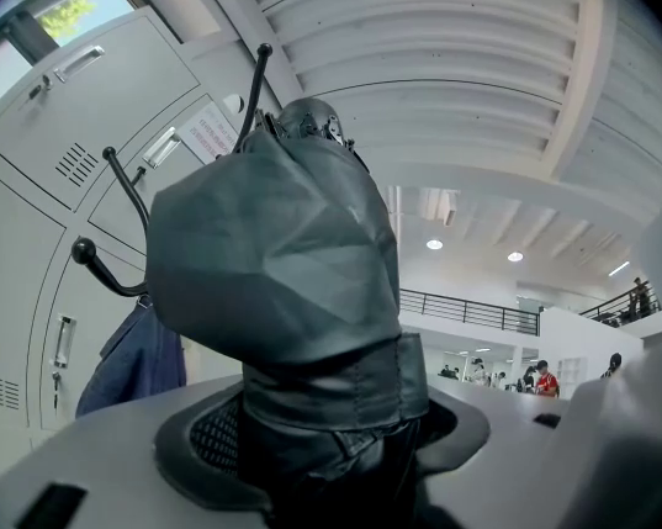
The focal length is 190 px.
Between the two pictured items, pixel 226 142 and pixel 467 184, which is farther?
pixel 467 184

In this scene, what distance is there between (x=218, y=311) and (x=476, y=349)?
312.43 inches

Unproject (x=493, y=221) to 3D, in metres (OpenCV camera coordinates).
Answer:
(4.178, -1.197, 3.943)

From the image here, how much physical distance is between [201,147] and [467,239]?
6124mm

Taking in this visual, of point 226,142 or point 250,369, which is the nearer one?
point 250,369

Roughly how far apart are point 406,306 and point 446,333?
163.6cm

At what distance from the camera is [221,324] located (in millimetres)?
61

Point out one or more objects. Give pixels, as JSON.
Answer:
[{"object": "blue garment", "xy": [133, 355]}]

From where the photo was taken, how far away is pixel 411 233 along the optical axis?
5330 mm

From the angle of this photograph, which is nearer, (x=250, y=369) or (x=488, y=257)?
(x=250, y=369)

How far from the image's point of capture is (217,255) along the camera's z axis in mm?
61

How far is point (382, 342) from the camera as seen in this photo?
0.221ft

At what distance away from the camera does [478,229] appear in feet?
14.245

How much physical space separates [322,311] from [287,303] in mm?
13

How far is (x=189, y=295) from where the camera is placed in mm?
60

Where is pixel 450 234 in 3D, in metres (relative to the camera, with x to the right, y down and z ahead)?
(3.420, -0.899, 4.868)

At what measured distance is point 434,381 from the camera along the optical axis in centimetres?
7.9

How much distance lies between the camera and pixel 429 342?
6229mm
